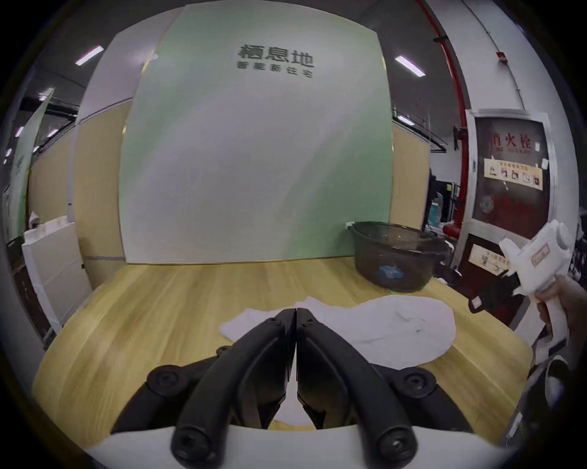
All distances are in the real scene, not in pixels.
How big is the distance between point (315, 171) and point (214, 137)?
0.370 metres

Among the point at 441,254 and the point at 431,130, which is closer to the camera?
the point at 441,254

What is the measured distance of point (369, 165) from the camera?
0.649 metres

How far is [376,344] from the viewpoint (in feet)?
0.856

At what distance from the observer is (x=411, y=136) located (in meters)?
0.712

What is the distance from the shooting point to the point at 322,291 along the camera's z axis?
0.462 metres

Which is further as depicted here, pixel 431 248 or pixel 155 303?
pixel 431 248

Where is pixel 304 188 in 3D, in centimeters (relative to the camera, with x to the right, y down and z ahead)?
(3.7, -16.6, 60.0)

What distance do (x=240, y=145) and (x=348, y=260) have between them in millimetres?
588

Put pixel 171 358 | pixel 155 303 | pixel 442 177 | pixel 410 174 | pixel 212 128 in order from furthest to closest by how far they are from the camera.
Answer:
pixel 442 177, pixel 410 174, pixel 212 128, pixel 155 303, pixel 171 358

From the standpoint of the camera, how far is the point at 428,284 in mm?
477

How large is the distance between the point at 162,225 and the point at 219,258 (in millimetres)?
237

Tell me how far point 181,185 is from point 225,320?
1.447ft

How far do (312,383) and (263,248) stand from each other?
1.820ft

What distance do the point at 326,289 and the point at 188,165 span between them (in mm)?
580

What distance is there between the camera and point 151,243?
1.593ft

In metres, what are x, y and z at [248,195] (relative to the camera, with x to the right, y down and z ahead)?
(-0.151, -0.131, 0.553)

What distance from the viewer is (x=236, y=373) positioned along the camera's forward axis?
4.7 cm

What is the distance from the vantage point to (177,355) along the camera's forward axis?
0.214 m

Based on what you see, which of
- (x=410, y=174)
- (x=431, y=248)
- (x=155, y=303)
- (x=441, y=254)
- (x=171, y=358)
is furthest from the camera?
(x=410, y=174)

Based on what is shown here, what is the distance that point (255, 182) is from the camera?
0.550 m

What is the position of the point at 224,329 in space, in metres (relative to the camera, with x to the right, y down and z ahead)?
(-0.136, 0.186, 0.294)
